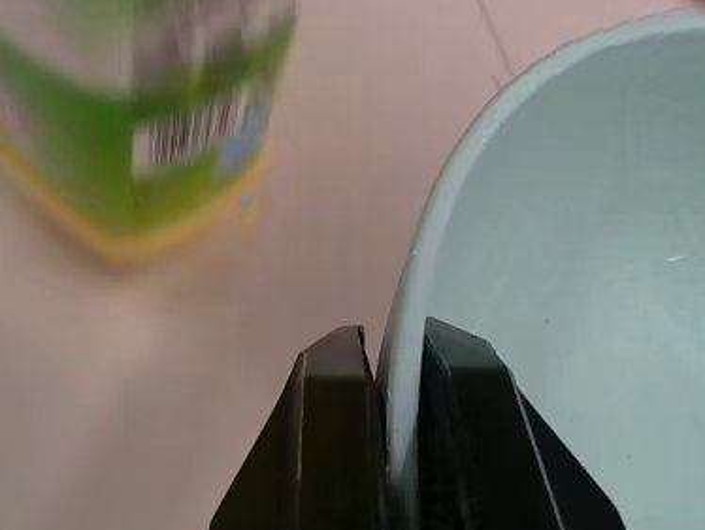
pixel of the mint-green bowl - (664, 327)
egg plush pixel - no egg plush in this image
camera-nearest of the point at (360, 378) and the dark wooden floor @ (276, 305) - no dark wooden floor in this image
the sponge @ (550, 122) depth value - no sponge in this image
